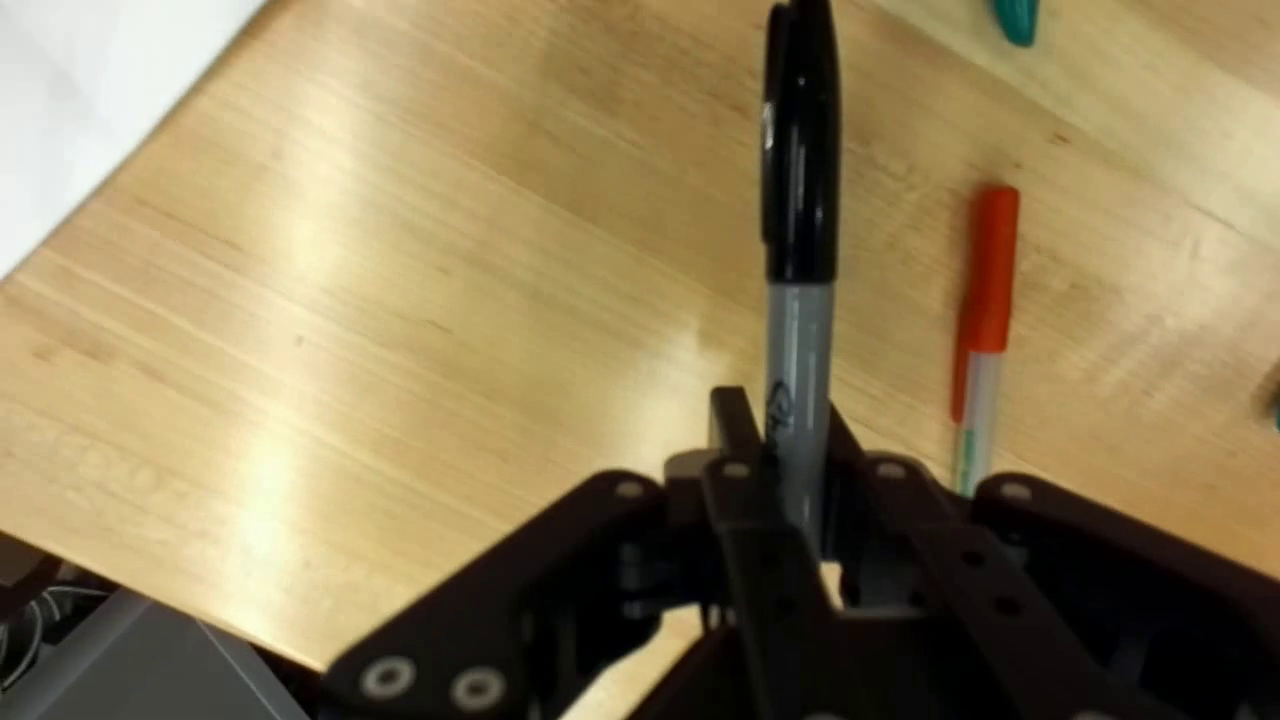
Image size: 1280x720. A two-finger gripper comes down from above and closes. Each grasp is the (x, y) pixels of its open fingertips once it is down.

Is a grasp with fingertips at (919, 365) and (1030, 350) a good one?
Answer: Yes

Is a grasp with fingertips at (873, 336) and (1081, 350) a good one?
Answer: Yes

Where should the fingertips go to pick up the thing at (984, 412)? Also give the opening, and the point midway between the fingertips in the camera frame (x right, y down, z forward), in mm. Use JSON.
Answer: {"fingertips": [[912, 346], [1039, 338]], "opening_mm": 34, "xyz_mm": [91, -5, 200]}

